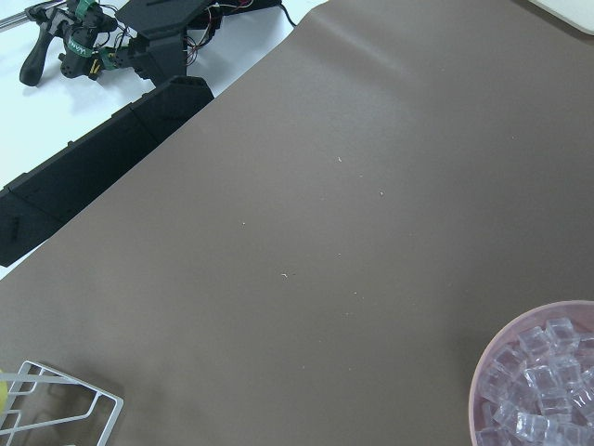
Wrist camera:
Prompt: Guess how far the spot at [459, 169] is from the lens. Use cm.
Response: 52.5 cm, roughly.

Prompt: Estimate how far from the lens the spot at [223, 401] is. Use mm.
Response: It's roughly 463 mm from the lens.

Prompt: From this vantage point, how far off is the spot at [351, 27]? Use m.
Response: About 0.629 m.

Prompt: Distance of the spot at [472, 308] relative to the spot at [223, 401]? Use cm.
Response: They're about 28.6 cm apart.

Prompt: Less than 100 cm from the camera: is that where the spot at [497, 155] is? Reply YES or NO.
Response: YES

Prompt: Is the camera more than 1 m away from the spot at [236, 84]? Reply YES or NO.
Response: NO

